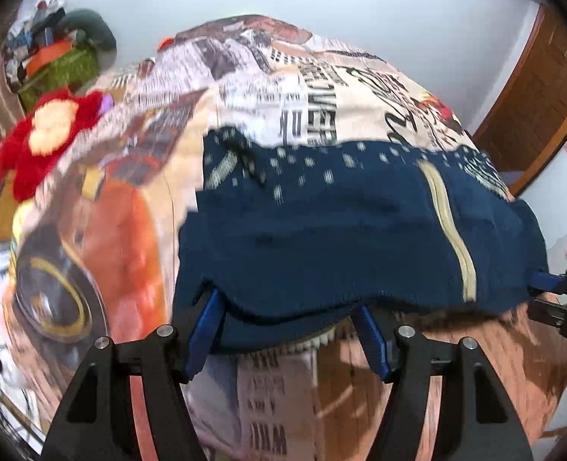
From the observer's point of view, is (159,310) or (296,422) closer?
(296,422)

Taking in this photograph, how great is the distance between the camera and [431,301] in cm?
9.6

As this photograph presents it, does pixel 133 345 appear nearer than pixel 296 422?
Yes

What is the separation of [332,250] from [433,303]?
0.203ft

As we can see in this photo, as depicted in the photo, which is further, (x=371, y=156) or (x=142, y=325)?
(x=371, y=156)

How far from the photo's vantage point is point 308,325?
0.097 metres

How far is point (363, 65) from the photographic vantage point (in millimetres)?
466

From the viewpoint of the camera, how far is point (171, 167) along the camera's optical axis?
25.9 centimetres

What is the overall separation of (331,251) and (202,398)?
0.544 feet

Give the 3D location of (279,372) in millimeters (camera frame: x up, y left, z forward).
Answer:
(-105, 3, 148)

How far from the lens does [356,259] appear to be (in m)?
0.114

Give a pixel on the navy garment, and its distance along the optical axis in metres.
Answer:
(342, 225), 0.131 metres

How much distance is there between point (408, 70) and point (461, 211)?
5.720ft

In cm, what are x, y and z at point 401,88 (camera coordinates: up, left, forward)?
(32.6, -27.2, 41.3)

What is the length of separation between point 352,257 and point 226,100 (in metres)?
0.304

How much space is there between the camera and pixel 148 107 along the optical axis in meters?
0.294

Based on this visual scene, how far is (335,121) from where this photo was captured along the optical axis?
302mm

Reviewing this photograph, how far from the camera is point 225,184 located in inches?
10.10
